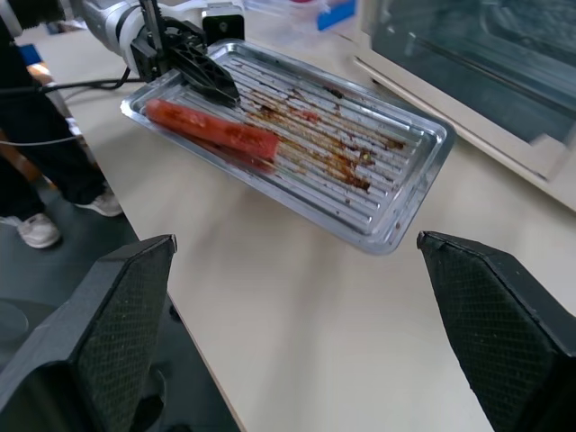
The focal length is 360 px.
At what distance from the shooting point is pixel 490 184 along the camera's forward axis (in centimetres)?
32.0

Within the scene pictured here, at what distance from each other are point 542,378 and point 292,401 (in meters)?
0.169

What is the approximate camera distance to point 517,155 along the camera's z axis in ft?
0.955

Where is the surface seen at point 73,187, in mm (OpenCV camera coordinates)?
(-642, -85, 1076)

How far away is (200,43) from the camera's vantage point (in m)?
0.316

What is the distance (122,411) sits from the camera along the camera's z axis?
65 mm

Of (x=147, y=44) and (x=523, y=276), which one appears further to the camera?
(x=147, y=44)

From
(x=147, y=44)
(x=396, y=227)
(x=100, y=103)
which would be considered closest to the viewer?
(x=396, y=227)

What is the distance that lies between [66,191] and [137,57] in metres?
0.936

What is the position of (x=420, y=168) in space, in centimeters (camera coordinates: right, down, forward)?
(9.8, -3.3, 25.3)

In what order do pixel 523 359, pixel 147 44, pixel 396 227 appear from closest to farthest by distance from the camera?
pixel 523 359, pixel 396 227, pixel 147 44

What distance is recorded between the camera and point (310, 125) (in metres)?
0.279

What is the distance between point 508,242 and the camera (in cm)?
27.1

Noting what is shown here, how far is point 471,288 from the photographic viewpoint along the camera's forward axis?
78 millimetres

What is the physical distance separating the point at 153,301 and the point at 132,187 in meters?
0.284

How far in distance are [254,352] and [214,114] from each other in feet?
0.590

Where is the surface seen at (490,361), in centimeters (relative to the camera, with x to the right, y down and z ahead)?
(4.1, 2.9, 7.0)

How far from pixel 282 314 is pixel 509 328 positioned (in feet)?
0.611

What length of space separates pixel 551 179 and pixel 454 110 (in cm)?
10.2

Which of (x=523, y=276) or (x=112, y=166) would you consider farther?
(x=112, y=166)

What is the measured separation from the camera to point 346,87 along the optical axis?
0.962 feet

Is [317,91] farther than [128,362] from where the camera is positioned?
Yes

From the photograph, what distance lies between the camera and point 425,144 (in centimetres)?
26.6
